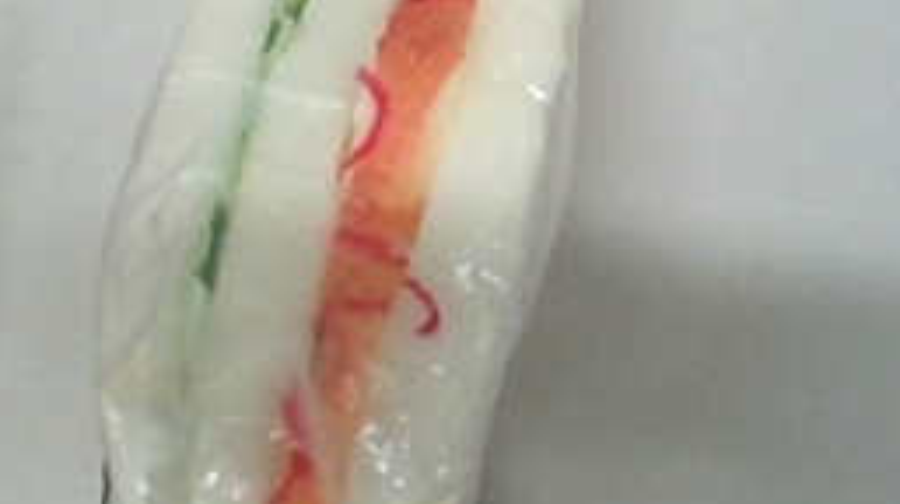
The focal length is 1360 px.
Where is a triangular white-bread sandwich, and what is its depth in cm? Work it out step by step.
Position in the image: (334, 218)
Opposite edges: (123, 188), (530, 292)
Span in the image = √((530 - 123)² + (292 - 188)²) = 420 px
Real span ≈ 5.0 cm
Depth = focal length · real span / span in the image = 1360 · 5.0 / 420 = 16.2 cm
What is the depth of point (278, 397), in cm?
14.9
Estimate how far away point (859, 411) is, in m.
0.239
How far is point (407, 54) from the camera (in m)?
0.171
